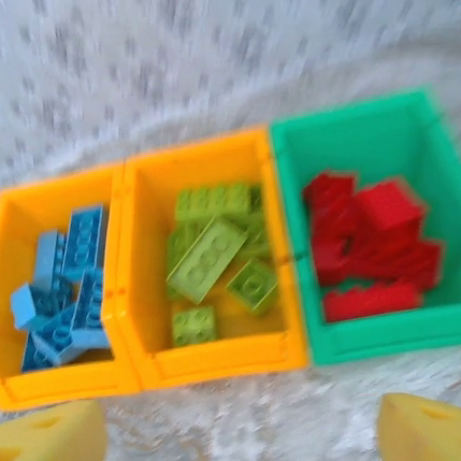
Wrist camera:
> Along the approach direction, how far must the gripper still advance to reach the studs-up blue lego at (85,249)? (in cm) No need to be exact.
25 cm
> how far forward along the gripper's pointing direction is the lime green lego at (254,284) relative to the finger tips
(in cm) No need to be exact.
22 cm
> What's the spacing between the jaw tips and the blue brick at (54,337)? (in cm) No need to be exact.
27 cm
> Horizontal alignment with the studs-up blue lego at (85,249) requires moving which way, left or right?
left
